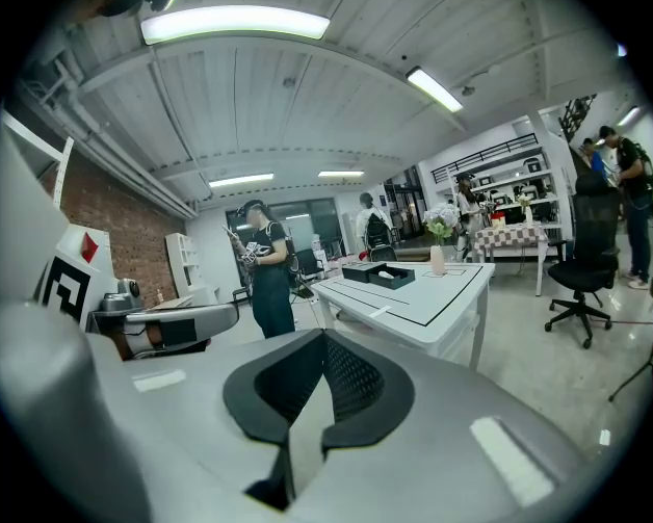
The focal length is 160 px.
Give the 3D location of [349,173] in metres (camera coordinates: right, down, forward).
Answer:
(0.551, -2.082, 3.372)

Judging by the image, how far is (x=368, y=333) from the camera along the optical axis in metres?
0.693

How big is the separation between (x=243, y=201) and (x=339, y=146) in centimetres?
297.4

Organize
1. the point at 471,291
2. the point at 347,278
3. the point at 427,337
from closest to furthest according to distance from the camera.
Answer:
1. the point at 427,337
2. the point at 471,291
3. the point at 347,278

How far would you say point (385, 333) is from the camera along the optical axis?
411 millimetres

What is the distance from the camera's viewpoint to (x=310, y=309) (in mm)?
2745

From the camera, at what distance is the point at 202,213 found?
3.549m

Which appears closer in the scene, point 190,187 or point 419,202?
point 190,187

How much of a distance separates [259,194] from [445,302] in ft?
15.938

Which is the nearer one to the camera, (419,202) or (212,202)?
(212,202)

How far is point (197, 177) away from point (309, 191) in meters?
3.126

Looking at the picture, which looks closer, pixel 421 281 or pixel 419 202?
pixel 421 281

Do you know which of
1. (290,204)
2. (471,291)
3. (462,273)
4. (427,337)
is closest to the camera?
(427,337)

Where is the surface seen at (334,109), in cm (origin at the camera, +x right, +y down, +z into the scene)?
(11.0, -219.0, 171.5)

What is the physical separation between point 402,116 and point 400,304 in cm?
320.9

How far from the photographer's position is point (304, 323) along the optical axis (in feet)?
7.443

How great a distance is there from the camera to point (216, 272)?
369.0 centimetres

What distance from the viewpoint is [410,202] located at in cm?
484.3

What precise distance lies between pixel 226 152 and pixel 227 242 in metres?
2.504

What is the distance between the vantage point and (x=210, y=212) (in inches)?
144.19

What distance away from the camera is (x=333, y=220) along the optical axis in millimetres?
5076

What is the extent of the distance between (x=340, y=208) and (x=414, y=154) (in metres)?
2.703

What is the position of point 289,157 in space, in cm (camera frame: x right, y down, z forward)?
(-69.4, -194.0, 256.4)
